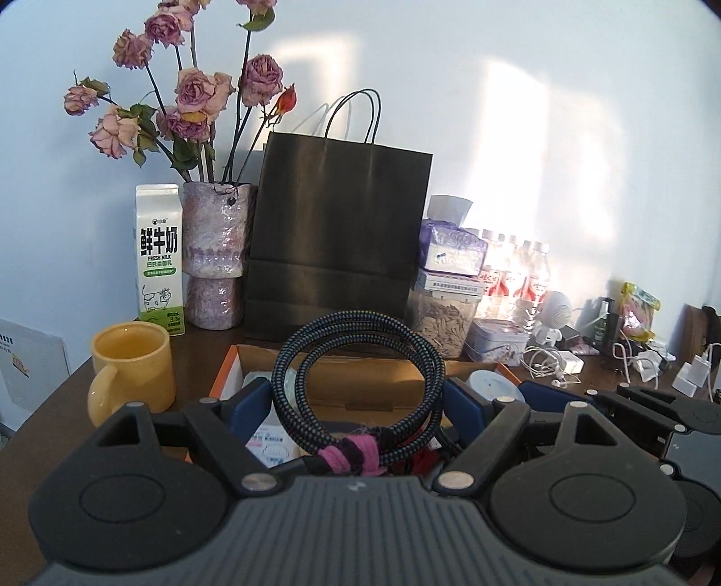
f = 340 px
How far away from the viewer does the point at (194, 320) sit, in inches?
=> Approximately 20.4 inches.
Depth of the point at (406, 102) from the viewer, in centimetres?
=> Around 53.2 centimetres.
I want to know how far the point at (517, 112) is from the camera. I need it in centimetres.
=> 54.6 centimetres.
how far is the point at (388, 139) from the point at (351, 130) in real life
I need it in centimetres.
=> Roughly 6.9 centimetres in a straight line.
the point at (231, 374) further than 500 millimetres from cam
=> no
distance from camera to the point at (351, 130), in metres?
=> Around 0.543 metres.
